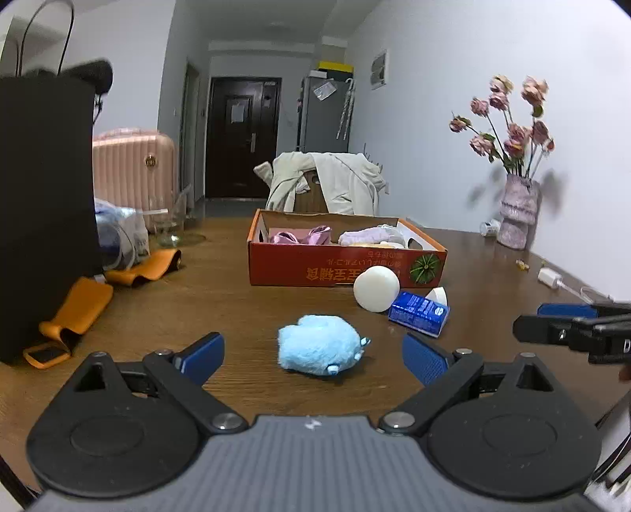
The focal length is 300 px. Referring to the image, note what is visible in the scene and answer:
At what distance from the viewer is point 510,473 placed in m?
0.034

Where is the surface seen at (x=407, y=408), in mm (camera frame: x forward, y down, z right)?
(62, 35, 22)

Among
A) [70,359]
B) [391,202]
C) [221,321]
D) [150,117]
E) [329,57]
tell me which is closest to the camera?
[70,359]

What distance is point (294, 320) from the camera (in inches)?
14.62

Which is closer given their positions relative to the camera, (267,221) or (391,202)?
(267,221)

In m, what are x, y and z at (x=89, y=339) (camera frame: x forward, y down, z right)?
(0.271, 0.093, -0.272)

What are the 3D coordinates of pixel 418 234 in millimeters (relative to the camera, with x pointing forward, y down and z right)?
(574, -59, 212)

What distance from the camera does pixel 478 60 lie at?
95.4cm

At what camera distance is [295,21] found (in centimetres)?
280.6

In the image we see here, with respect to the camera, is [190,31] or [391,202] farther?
[190,31]

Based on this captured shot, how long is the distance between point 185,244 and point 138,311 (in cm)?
26.9

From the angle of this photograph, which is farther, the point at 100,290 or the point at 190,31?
the point at 190,31

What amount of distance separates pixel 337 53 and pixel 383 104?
1.811 meters

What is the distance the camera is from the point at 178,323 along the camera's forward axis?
337mm

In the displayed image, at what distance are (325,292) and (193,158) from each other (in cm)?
424.6

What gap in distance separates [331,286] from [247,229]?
13.63 inches

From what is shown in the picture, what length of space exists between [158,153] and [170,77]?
264.7 cm

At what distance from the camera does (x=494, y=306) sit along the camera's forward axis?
441 mm

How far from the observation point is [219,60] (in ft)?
12.513

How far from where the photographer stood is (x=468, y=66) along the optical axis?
103.3cm

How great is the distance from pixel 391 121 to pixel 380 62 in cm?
65.4

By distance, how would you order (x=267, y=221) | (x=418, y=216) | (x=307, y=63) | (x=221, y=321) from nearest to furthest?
(x=221, y=321) → (x=267, y=221) → (x=418, y=216) → (x=307, y=63)

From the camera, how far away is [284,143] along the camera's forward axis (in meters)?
4.553
